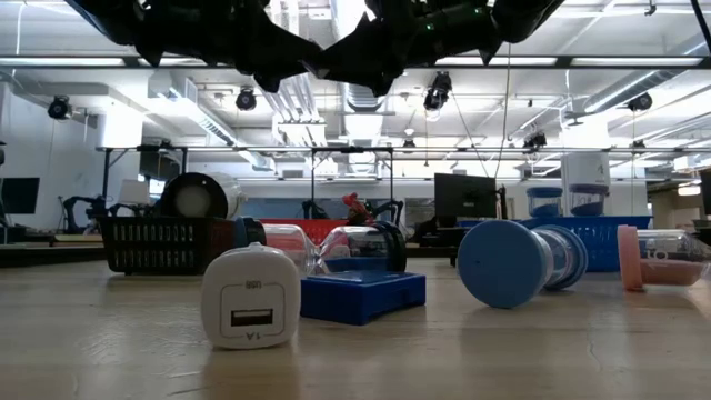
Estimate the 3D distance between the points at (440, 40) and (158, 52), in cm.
34.1
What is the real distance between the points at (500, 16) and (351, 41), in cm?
17.6
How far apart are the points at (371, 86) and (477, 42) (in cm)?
13.4
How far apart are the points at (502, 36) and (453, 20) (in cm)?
6.4
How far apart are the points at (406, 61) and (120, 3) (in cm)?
32.5
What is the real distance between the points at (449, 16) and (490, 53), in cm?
6.6
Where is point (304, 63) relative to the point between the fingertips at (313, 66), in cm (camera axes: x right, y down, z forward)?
-1.3, -0.8, 1.5
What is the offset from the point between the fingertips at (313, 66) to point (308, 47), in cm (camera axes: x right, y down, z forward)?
-0.4, -1.3, -2.1
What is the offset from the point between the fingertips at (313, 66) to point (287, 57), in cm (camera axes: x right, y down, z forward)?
-2.8, -0.3, -1.9
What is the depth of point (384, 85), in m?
0.483
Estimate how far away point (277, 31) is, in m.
0.398
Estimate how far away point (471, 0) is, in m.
0.412
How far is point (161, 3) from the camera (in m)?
0.418
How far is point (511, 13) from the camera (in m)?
0.401
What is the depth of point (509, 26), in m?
0.421
